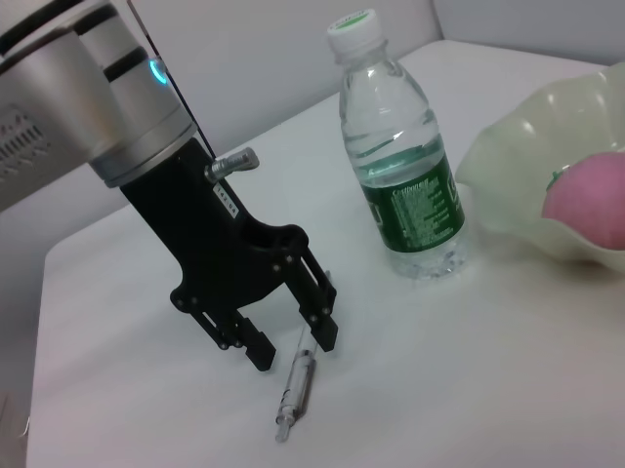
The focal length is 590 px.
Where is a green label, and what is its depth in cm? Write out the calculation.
Pixel: (417, 214)
Edges: (377, 223), (457, 194)
Size in pixels = √((457 - 377)² + (223 - 194)²) = 85 px
Actual size ≈ 5.5 cm
Distance = focal length · actual size / size in pixels = 590 · 5.5 / 85 = 38.2 cm
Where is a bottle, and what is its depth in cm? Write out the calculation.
Pixel: (392, 136)
Edges: (349, 158), (438, 132)
Size in pixels = √((438 - 349)² + (158 - 132)²) = 93 px
Actual size ≈ 5.7 cm
Distance = focal length · actual size / size in pixels = 590 · 5.7 / 93 = 36.2 cm
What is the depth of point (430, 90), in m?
0.69
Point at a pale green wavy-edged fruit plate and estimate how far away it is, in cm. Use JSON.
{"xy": [571, 121], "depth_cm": 44.0}
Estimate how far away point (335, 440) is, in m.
0.33
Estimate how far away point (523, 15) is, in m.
0.65
